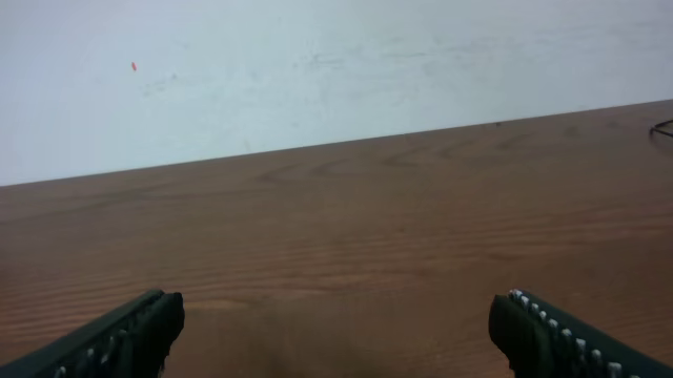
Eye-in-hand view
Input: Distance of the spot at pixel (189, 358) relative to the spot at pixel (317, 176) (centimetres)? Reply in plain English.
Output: Around 30.4 centimeters.
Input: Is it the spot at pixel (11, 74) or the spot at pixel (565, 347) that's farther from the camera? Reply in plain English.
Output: The spot at pixel (11, 74), it's more distant.
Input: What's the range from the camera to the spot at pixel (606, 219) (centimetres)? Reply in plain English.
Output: The camera is 38.1 centimeters from the spot at pixel (606, 219).
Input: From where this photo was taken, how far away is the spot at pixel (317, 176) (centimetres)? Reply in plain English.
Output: Estimated at 51.8 centimeters.
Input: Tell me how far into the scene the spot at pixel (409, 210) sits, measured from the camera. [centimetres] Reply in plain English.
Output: Roughly 42.5 centimeters.
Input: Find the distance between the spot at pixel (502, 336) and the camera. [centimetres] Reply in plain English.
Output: Roughly 9.9 centimeters from the viewpoint.
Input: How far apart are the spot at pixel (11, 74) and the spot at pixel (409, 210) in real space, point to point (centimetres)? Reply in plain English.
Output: Close to 60.5 centimeters.
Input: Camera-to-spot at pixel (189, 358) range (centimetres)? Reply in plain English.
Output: Roughly 27.0 centimeters from the viewpoint.
